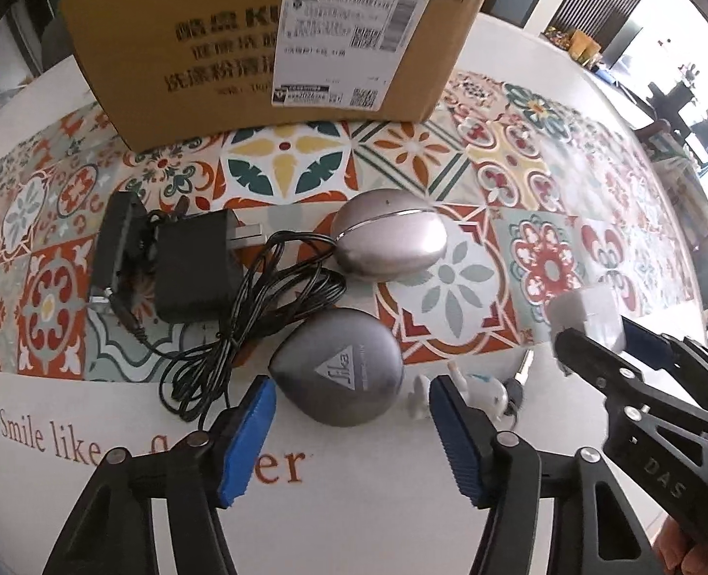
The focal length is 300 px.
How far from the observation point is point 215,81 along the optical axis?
0.137 m

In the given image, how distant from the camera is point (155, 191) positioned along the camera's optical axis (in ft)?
0.547

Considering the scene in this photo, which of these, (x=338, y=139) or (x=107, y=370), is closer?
(x=107, y=370)

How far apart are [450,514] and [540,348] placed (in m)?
0.119

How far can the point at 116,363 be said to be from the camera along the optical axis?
0.431 ft

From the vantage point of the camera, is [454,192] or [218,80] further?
[454,192]

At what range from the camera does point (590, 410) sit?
16.0cm

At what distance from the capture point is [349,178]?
185 millimetres

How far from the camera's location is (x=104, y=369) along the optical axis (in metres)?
0.129

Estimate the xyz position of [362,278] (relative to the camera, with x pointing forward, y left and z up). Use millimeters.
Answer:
(149, -4, 4)

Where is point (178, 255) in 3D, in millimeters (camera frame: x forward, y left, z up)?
(128, 84, 17)

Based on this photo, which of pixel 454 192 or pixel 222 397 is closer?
pixel 222 397

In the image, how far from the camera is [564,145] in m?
0.245

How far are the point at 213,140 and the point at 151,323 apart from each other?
0.441ft

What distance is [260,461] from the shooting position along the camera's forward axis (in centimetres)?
13.0

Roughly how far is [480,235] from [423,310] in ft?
0.224

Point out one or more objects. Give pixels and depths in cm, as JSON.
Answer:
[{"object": "egg-shaped case", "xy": [389, 241], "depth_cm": 14.5}, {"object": "table", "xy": [380, 524], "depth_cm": 12.6}]

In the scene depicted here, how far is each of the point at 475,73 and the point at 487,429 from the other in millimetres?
354
